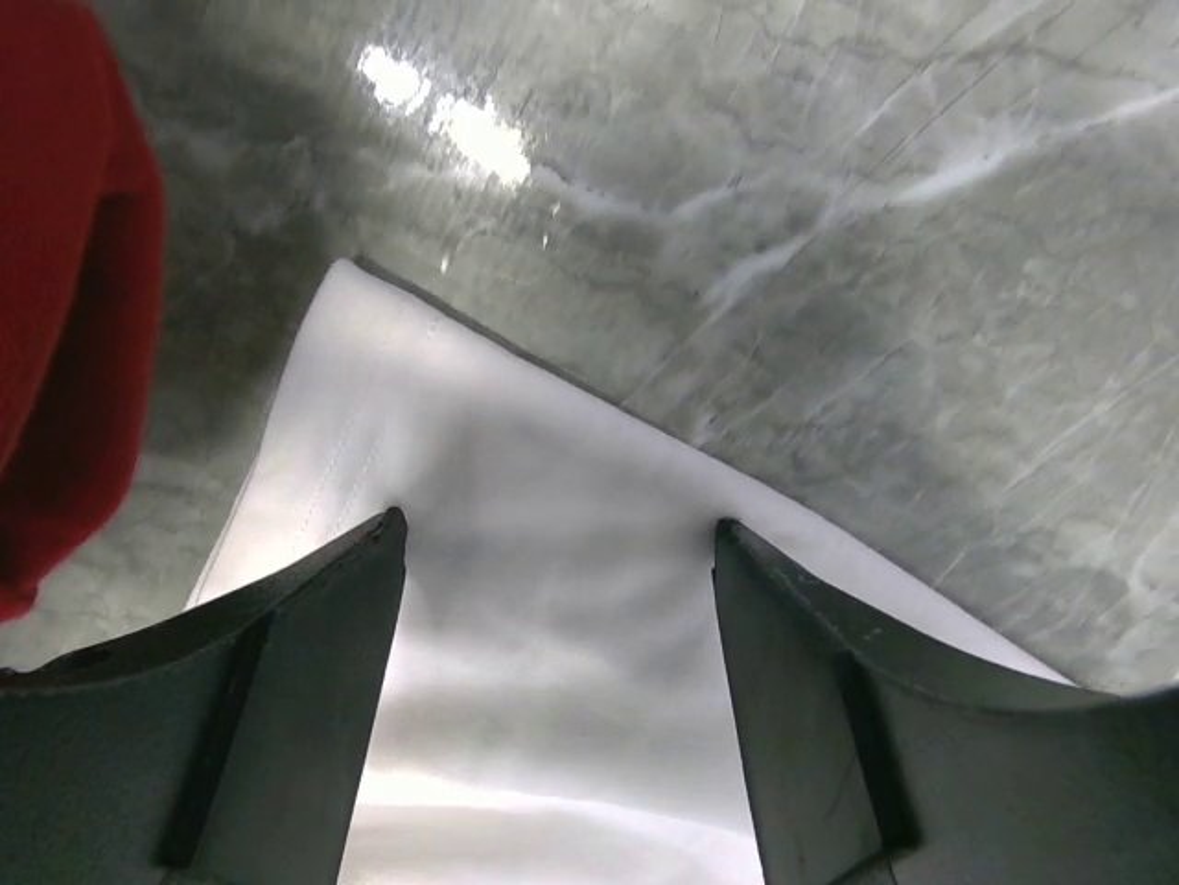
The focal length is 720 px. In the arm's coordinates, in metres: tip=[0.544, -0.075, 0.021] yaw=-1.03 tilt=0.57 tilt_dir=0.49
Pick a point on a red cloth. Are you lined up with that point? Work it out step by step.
Red cloth: pixel (80, 176)
Going straight down, the gripper lands at: (558, 525)
Error right in the image ≈ -0.046 m
Error up in the image ≈ 0.066 m
Image right, in the arm's axes = (cos(yaw), sin(yaw)) = (cos(-1.03), sin(-1.03)) = (0.515, -0.857)
Image up, in the arm's axes = (-sin(yaw), cos(yaw)) = (0.857, 0.515)
Move = error right × image right + error up × image up = -0.046 × (0.515, -0.857) + 0.066 × (0.857, 0.515) = (0.033, 0.073) m
Goal = tip + move = (0.544, -0.075) + (0.033, 0.073) = (0.577, -0.002) m
Distance to move = √(0.033² + 0.073²) = 0.080 m
Lined up (within 0.02 m)? 0.080 ≥ 0.02, so no
